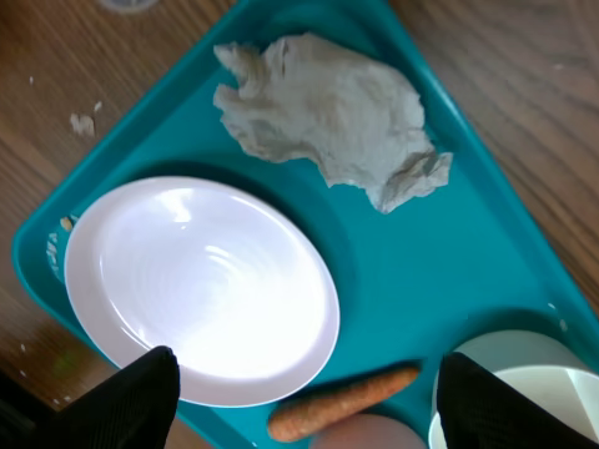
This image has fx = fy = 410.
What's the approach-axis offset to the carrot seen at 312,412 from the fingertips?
Around 13.8 cm.
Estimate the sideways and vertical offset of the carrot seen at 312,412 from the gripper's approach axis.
Right: 0.3 cm, down: 18.4 cm.
